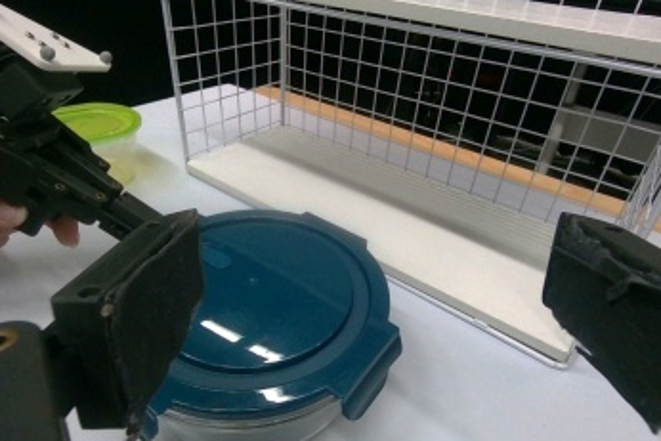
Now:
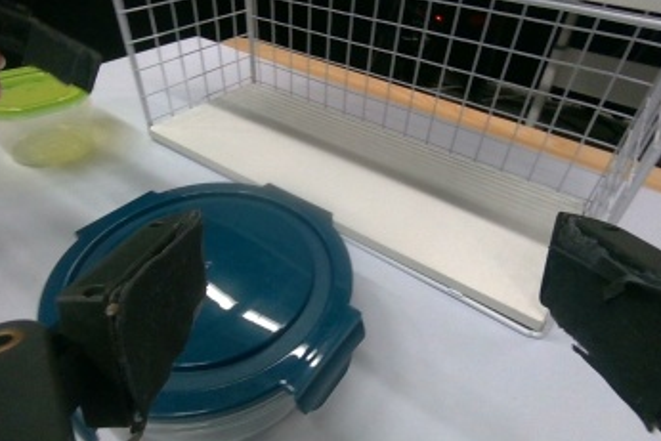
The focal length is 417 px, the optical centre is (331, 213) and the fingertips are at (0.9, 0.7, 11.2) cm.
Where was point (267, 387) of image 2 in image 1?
[314, 390]
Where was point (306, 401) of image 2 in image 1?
[350, 407]
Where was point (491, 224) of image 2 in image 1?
[513, 260]
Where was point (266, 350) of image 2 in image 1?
[312, 357]
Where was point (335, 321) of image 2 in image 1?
[375, 335]
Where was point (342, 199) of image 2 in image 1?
[371, 233]
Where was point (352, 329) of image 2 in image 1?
[391, 343]
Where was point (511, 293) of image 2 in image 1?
[534, 324]
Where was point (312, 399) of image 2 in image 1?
[356, 406]
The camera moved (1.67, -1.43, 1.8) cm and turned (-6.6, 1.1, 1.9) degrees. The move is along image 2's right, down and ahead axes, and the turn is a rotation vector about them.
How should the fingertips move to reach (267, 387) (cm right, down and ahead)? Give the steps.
In image 1: (314, 390)
Lens distortion: small
With the camera's turn undone = (314, 390) rotated by (6.6, -1.1, -1.9) degrees = (312, 336)
Shift in y = 336 − 387 = -51 px
Pixels from centre = 336 − 213 = 123 px
Depth = (focal length × move down − pixels from centre × move ahead) ÷ shift = (417 × (-1.43) − 123 × 1.8) ÷ (-51) = (-596.31 − 221.4) ÷ (-51) = -817.71 ÷ (-51) = 16.0 cm
Right of the camera = (x − centre x) × depth ÷ focal length = (267 − 331) × 16.0 ÷ 417 = -2.5 cm
Down from the camera = (y − centre y) × depth ÷ focal length = (387 − 213) × 16.0 ÷ 417 = 6.7 cm
Offset = (right, down, depth) − fingertips = (-2.5, 6.7, 16.0) − (0.9, 0.7, 11.2) = (-3.4, 6.0, 4.8) cm
If I closed now, would that point be between the fingertips? no
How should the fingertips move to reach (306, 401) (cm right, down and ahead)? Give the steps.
In image 1: (350, 407)
Lens distortion: small
With the camera's turn undone = (350, 407) rotated by (6.6, -1.1, -1.9) degrees = (347, 351)
Shift in y = 351 − 401 = -50 px
Pixels from centre = 351 − 213 = 138 px
Depth = (focal length × move down − pixels from centre × move ahead) ÷ shift = (417 × (-1.43) − 138 × 1.8) ÷ (-50) = (-596.31 − 248.4) ÷ (-50) = -844.71 ÷ (-50) = 16.9 cm
Right of the camera = (x − centre x) × depth ÷ focal length = (306 − 331) × 16.9 ÷ 417 = -1.0 cm
Down from the camera = (y − centre y) × depth ÷ focal length = (401 − 213) × 16.9 ÷ 417 = 7.6 cm
Offset = (right, down, depth) − fingertips = (-1.0, 7.6, 16.9) − (0.9, 0.7, 11.2) = (-1.9, 6.9, 5.7) cm
If I closed now, would that point be between the fingertips? no
